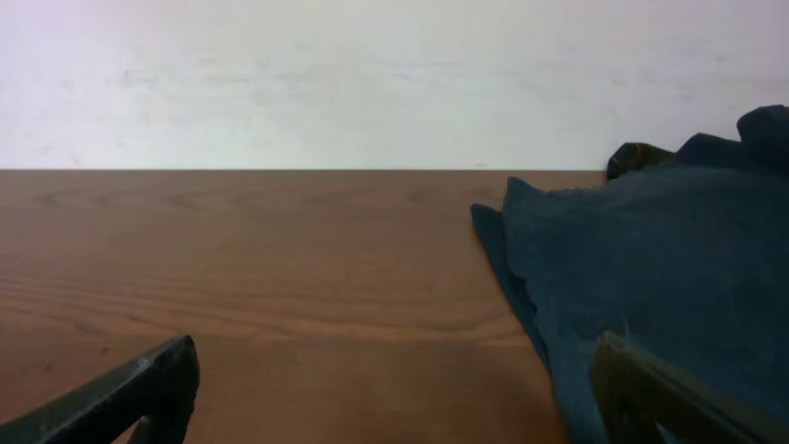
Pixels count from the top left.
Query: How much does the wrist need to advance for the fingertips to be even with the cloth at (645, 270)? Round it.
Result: 21cm.
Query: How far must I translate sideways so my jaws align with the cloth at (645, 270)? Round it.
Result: That's 21cm to the right.
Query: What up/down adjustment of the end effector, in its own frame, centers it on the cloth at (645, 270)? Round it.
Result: Move the gripper 11cm down.
